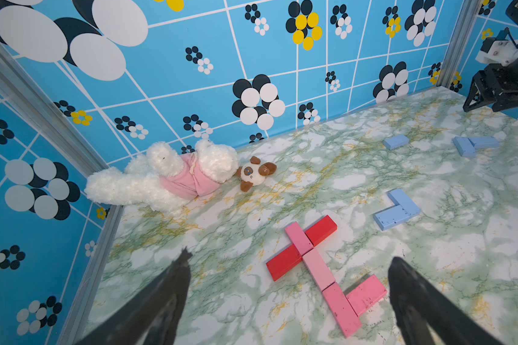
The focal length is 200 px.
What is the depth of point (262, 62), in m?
0.569
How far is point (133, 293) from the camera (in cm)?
37.0
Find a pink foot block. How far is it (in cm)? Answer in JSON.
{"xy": [369, 292], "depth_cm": 32.3}
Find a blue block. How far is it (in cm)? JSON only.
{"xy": [394, 142], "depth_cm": 56.7}
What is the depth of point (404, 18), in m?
0.643
